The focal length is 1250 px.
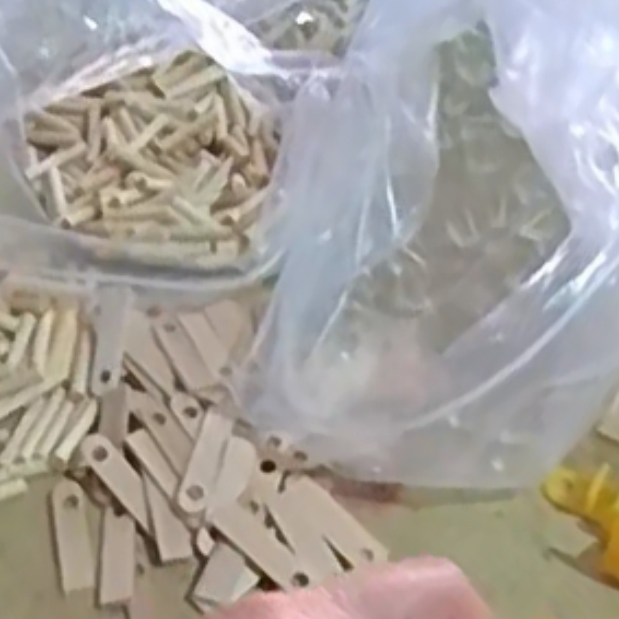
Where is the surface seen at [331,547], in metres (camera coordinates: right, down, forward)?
(0.006, 0.069, 0.365)

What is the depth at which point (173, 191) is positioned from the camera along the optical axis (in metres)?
0.473

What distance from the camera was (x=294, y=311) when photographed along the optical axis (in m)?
0.421

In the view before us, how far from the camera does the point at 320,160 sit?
45.9 cm

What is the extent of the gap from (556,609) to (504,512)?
0.119ft

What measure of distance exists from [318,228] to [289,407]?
7.5 cm

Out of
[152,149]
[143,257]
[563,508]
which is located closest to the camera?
[563,508]

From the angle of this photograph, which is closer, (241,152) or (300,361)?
(300,361)

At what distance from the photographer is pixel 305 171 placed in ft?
1.507

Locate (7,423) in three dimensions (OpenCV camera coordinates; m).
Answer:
(-0.099, 0.037, 0.408)

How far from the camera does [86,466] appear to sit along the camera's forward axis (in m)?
0.392

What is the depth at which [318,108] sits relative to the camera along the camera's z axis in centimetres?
46.4

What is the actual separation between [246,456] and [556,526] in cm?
9.6

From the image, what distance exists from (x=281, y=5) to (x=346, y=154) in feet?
0.396

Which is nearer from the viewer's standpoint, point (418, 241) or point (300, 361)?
point (300, 361)

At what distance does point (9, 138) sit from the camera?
50.9 centimetres

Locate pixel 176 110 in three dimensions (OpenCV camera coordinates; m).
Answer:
(-0.056, -0.083, 0.517)

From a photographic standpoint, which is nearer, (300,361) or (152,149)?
(300,361)

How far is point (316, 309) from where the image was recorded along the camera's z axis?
421mm

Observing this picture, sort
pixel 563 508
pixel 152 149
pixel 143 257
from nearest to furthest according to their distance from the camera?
pixel 563 508 < pixel 143 257 < pixel 152 149

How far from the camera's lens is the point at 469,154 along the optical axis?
1.638 feet

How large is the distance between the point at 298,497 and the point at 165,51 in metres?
0.233

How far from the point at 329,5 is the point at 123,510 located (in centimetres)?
25.9
